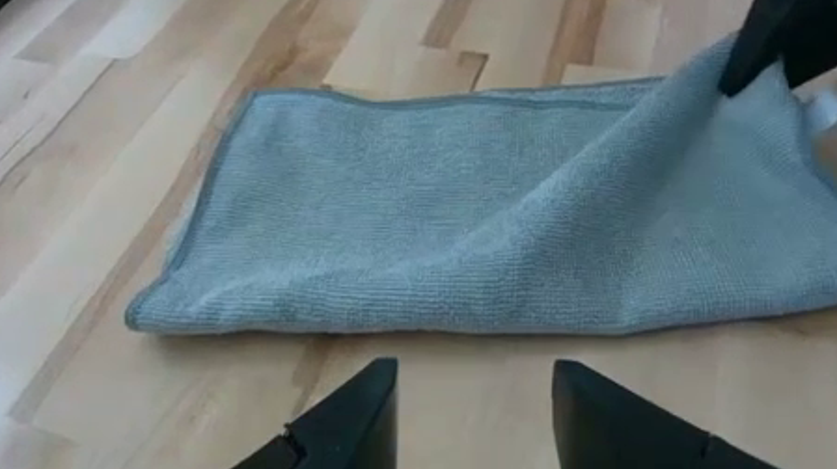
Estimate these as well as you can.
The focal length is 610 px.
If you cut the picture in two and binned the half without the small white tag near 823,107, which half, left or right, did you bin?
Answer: Left
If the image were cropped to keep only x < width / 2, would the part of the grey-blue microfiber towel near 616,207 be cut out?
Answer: Yes
